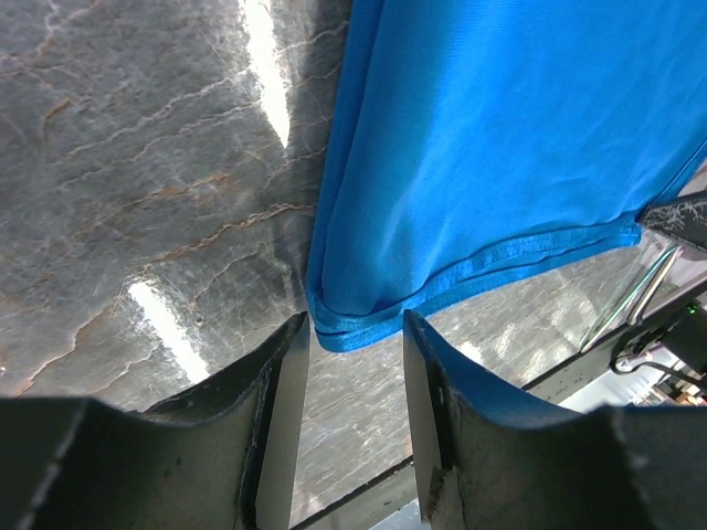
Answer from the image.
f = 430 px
1. Which way to the blue fabric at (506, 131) from the tool tip, left or right?
Right.
2. How much farther forward along the tool axis is the blue fabric than the fingertips?
6.1cm.
